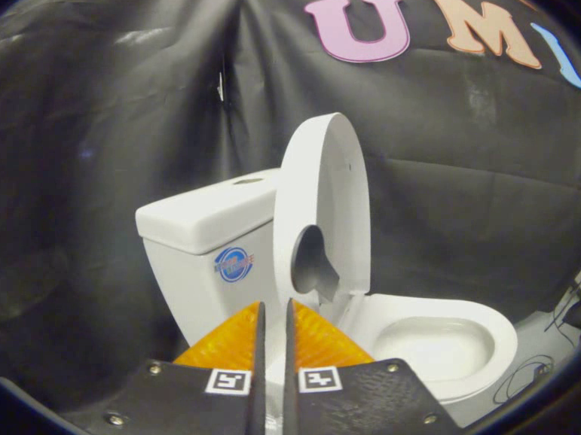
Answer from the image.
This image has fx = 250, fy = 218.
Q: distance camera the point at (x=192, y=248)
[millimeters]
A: about 200 millimeters
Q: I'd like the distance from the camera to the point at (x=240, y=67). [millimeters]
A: about 620 millimeters
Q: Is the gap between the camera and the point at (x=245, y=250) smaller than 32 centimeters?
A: yes
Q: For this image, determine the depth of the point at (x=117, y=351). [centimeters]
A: about 39.6 centimeters
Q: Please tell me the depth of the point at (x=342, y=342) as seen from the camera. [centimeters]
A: about 9.6 centimeters
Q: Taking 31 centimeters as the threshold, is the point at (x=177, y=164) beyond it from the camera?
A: yes
